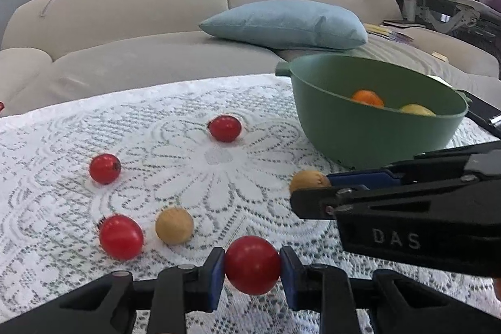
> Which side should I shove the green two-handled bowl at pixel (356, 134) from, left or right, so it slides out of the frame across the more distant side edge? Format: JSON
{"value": "right"}
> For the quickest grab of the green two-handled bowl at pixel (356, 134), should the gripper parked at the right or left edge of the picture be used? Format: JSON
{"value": "right"}
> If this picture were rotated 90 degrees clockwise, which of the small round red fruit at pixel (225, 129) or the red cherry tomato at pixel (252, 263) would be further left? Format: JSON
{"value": "the red cherry tomato"}
